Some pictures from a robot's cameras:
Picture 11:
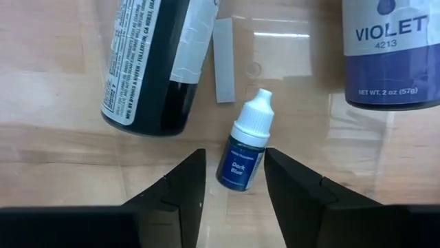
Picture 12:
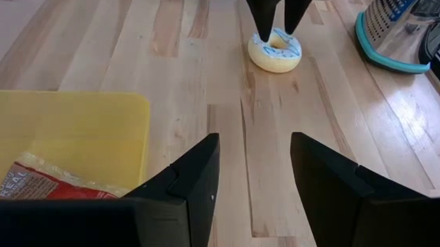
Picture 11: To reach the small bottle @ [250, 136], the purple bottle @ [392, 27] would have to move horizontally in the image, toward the left.
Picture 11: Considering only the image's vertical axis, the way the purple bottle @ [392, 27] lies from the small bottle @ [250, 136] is up.
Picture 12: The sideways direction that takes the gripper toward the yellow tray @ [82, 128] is left.
